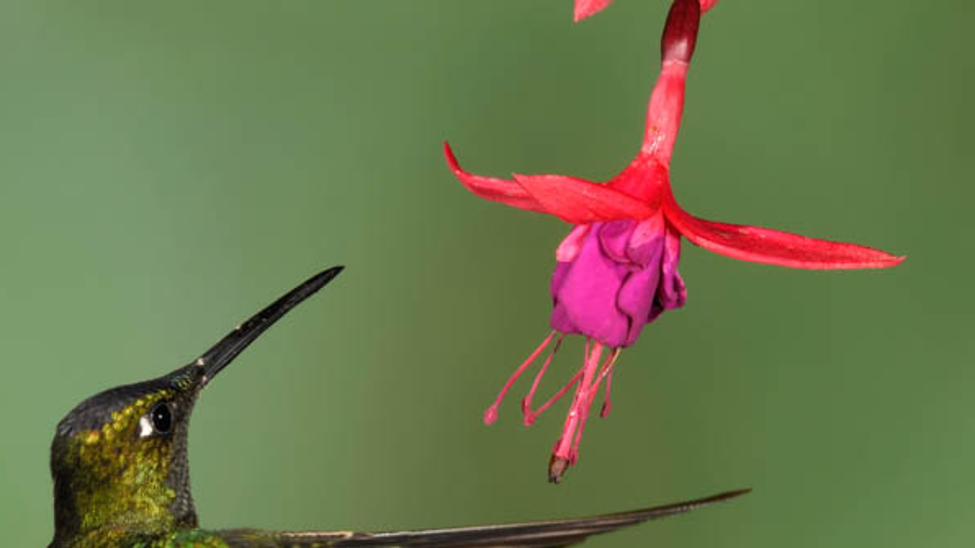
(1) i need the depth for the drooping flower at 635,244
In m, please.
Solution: 0.312 meters
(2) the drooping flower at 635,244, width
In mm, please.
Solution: 56 millimeters
